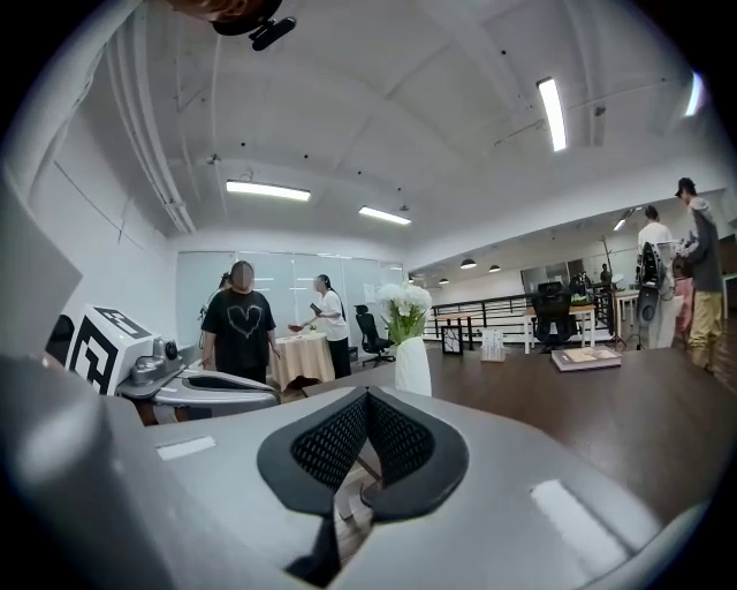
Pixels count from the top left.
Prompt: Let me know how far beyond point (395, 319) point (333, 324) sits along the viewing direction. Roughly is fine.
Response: 7 ft

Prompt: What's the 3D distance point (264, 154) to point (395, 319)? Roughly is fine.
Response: 11 ft

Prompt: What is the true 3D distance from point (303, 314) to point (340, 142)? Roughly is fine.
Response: 10 ft

